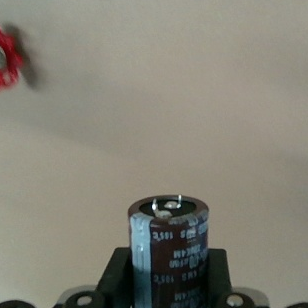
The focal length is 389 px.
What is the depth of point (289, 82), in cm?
27.4
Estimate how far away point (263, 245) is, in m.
0.32
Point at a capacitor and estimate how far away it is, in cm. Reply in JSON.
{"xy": [168, 268], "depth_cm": 13.4}
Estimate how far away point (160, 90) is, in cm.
29.1
